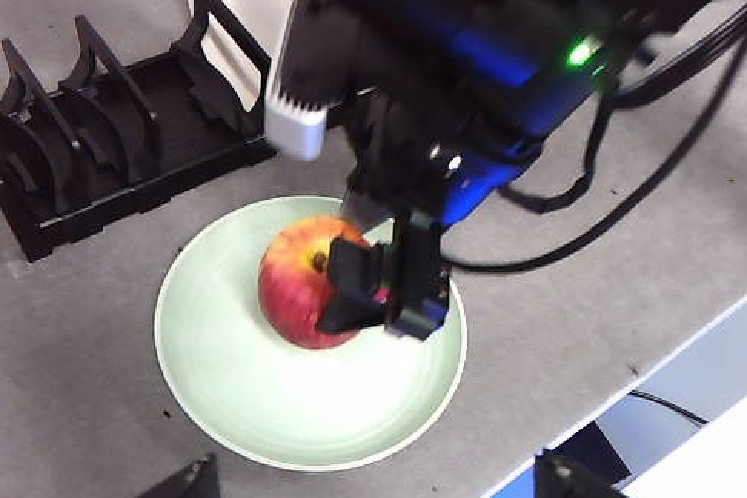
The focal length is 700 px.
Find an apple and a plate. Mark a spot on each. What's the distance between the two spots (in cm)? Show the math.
Apple: at (308, 278), depth ≈ 40.6 cm
Plate: at (274, 411), depth ≈ 43.6 cm
Offset in the image plane ≈ 8.4 cm
Depth offset = 43.6 - 40.6 = 3.0 cm
Total distance = √(offset in the image plane² + depth offset²) = √(8.4² + 3.0²) = 8.9 cm
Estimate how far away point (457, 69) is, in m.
0.27
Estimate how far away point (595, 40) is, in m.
0.25
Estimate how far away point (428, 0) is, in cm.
24.1
